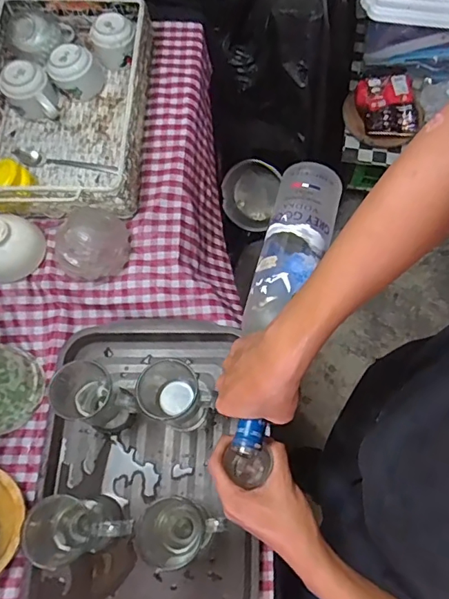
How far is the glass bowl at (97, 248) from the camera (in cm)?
75.4
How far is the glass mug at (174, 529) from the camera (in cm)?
62.5
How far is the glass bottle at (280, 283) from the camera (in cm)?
53.7
